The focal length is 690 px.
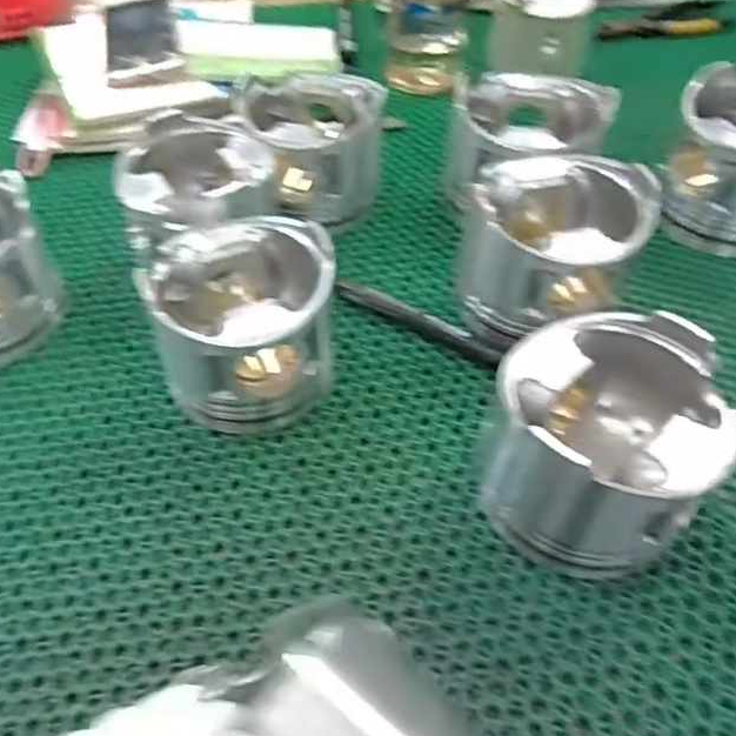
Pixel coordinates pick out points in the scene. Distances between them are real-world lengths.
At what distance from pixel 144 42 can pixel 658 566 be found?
64.0 cm

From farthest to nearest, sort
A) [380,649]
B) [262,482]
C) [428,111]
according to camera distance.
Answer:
[428,111] → [262,482] → [380,649]

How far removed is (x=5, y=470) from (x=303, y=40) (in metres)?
0.533

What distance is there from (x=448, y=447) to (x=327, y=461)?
76mm

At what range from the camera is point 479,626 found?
1.195ft

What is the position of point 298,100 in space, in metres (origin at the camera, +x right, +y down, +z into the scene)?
(-0.058, -0.217, 0.565)

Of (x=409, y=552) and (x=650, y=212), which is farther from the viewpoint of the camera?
(x=650, y=212)

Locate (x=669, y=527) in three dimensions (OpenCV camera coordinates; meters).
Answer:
(0.147, 0.079, 0.355)

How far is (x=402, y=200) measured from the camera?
0.599 metres

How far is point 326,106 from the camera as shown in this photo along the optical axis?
56.6 centimetres

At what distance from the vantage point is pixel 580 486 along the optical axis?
0.358 meters

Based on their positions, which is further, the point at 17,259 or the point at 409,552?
the point at 17,259

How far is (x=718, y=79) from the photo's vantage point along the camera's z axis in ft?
1.781

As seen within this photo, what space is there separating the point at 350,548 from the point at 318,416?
9.5 centimetres

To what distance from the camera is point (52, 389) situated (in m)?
0.453

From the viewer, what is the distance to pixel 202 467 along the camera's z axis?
16.51 inches

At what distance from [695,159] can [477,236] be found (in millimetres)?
203

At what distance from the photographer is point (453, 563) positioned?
385 mm

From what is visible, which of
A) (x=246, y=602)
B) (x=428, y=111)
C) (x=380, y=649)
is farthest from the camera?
(x=428, y=111)

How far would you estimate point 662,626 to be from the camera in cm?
36.9

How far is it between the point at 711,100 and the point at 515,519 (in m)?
0.363

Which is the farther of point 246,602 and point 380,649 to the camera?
point 246,602

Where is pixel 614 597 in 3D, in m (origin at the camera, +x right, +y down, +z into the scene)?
(0.130, 0.123, 0.378)
